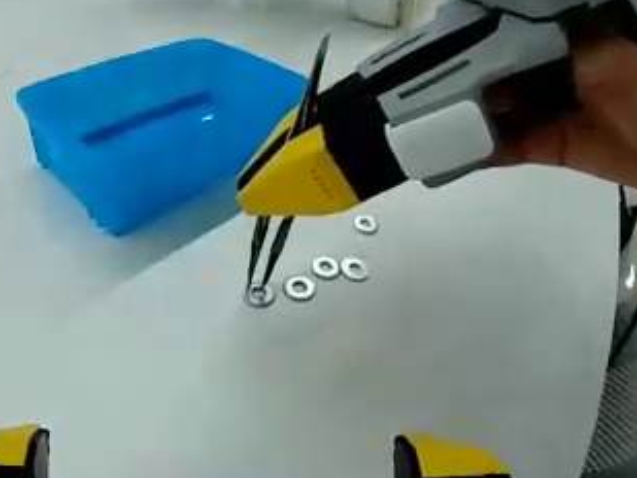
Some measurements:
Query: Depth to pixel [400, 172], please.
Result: The depth is 14.0 centimeters.
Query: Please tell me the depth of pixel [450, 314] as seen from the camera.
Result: Its depth is about 23.1 centimeters.
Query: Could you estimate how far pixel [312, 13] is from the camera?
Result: It's roughly 62.9 centimeters from the lens.
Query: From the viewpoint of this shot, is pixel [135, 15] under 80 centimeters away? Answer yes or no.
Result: yes
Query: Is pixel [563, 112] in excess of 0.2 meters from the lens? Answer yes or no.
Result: no
